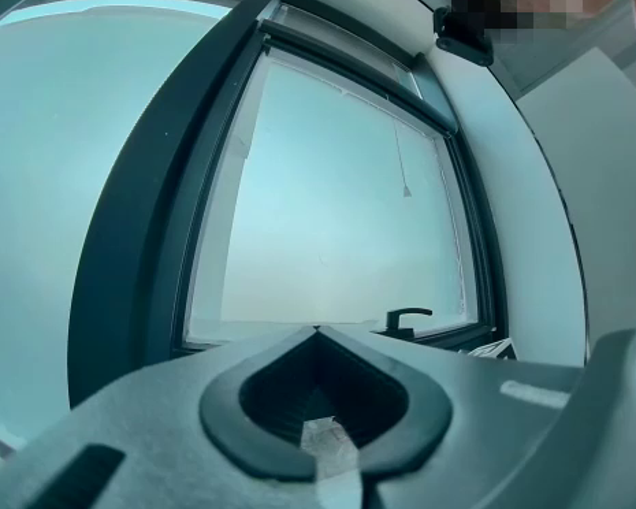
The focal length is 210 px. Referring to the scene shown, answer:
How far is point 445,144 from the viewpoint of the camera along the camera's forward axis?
2.316ft

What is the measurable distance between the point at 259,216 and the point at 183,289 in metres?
0.186

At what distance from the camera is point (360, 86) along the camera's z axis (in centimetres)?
52.1

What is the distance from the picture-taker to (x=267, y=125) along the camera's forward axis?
0.411 meters

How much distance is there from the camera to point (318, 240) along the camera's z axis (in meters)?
0.416

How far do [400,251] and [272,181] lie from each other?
1.165 feet

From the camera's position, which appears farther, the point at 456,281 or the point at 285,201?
the point at 456,281

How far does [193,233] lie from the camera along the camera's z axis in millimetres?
261

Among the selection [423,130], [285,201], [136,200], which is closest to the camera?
[136,200]

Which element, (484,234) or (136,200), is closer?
(136,200)

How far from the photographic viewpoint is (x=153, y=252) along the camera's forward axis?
0.208 m

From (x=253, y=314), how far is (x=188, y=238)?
0.547ft

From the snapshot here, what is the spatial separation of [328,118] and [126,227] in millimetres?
539

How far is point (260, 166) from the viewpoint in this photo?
0.388 meters

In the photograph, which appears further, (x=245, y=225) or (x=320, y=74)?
(x=320, y=74)

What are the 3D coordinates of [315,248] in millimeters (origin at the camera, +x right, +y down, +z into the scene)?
(-5, -12, 410)

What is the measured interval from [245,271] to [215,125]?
0.251 metres

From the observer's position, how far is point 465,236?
634mm

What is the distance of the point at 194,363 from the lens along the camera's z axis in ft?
0.232

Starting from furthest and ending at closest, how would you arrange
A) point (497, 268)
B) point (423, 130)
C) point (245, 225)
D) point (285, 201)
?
point (423, 130)
point (497, 268)
point (285, 201)
point (245, 225)

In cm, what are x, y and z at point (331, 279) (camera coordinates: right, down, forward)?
(2.7, 5.1, 41.3)

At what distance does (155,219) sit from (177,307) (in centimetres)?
11.2

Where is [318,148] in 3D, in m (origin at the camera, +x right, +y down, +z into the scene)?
(0.002, -0.258, 0.462)
